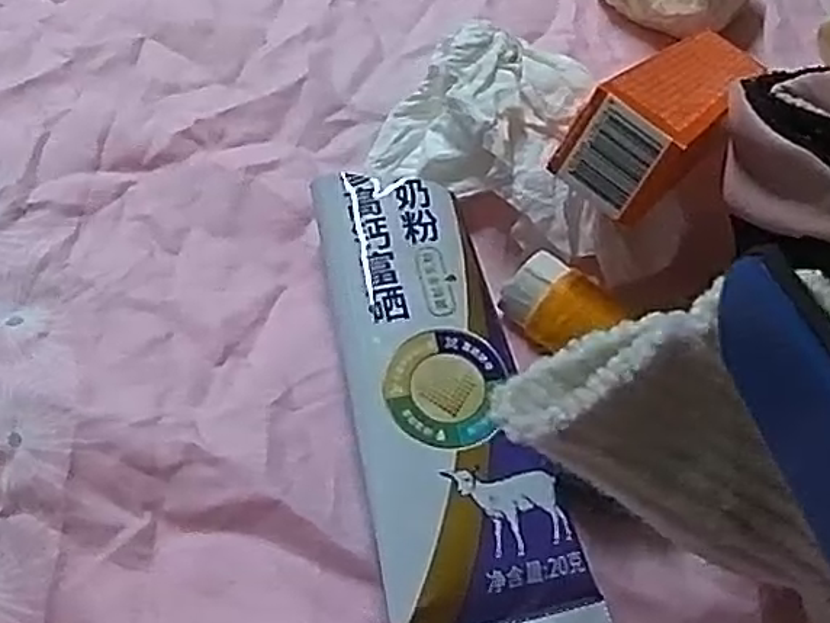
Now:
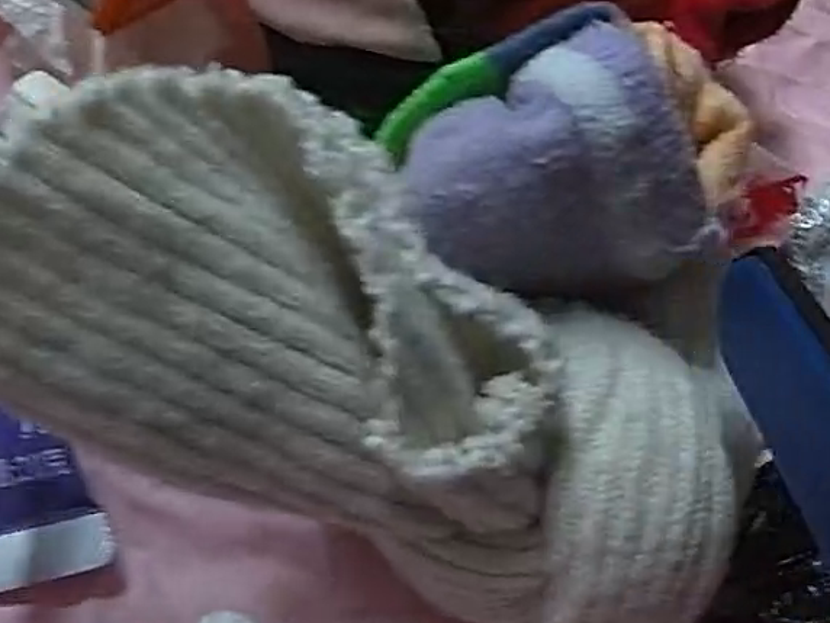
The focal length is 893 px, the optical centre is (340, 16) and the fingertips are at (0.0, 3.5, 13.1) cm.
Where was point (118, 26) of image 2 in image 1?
[631, 220]
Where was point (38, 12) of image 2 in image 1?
[545, 203]
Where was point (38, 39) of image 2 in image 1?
[544, 225]
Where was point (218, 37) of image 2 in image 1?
[683, 222]
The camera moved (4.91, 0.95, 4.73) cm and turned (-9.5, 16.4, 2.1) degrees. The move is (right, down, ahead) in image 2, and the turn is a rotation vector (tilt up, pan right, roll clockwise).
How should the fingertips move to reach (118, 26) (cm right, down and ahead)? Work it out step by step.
In image 1: (631, 220)
Lens distortion: too large to triangulate
Depth: about 15.4 cm
Right of the camera = (x - centre x) * depth / focal length = (118 - 340) * 15.4 / 893 = -3.8 cm
Down from the camera = (y - centre y) * depth / focal length = (26 - 16) * 15.4 / 893 = 0.2 cm
Offset = (right, down, depth) - fingertips = (-3.8, 0.2, 15.4) - (0.0, 3.5, 13.1) = (-3.8, -3.3, 2.3) cm
Between the fingers? no
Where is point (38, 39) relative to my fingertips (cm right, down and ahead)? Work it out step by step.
In image 1: (544, 225)
Lens distortion: too large to triangulate
Depth: about 17.2 cm
Right of the camera: about -6.1 cm
Down from the camera: about 0.5 cm
Offset = (right, down, depth) - fingertips = (-6.1, 0.5, 17.2) - (0.0, 3.5, 13.1) = (-6.1, -3.0, 4.1) cm
Between the fingers? no
